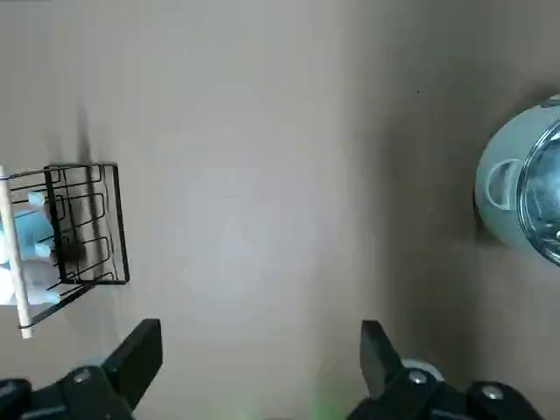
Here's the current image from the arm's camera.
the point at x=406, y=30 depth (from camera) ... 548 millimetres
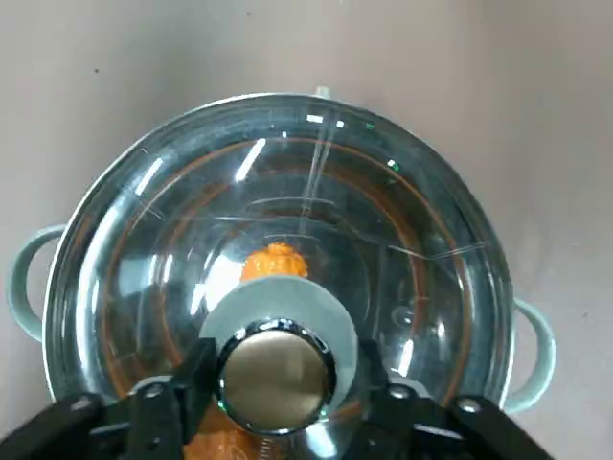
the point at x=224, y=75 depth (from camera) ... 325 millimetres
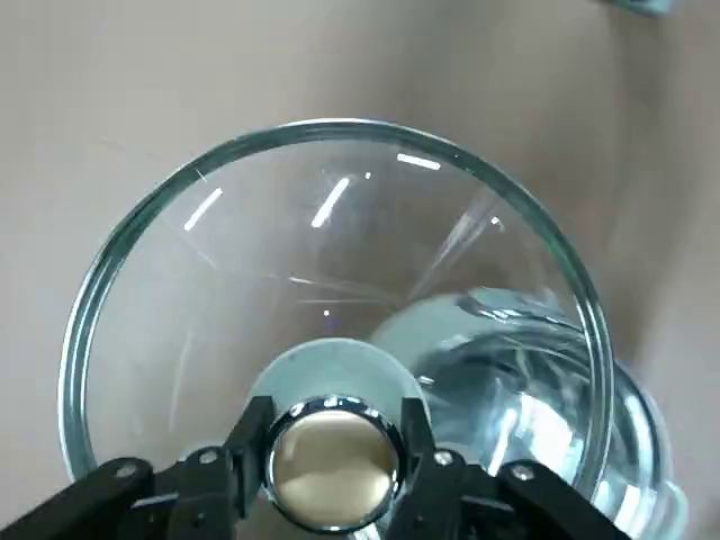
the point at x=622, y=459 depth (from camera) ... 361 millimetres
